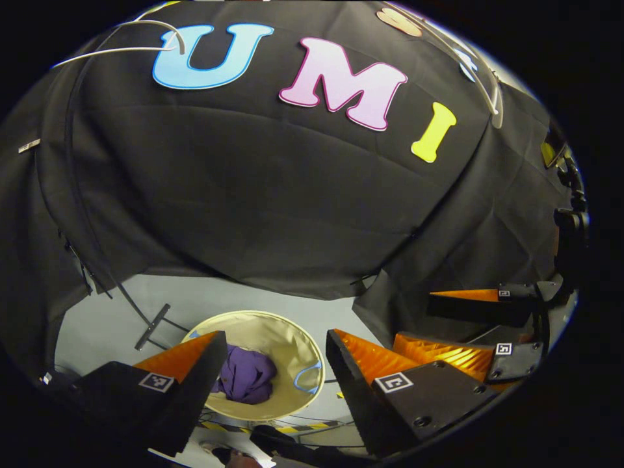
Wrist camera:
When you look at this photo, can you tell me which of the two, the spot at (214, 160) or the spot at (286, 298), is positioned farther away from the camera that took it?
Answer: the spot at (286, 298)
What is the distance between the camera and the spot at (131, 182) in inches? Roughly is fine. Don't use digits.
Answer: seventeen inches
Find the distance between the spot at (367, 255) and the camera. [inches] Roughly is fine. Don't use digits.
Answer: thirty-one inches
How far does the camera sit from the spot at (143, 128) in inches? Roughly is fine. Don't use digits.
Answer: fourteen inches
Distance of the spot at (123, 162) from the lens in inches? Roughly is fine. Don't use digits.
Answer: fifteen inches
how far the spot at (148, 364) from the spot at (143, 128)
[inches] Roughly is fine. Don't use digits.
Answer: twenty-four inches
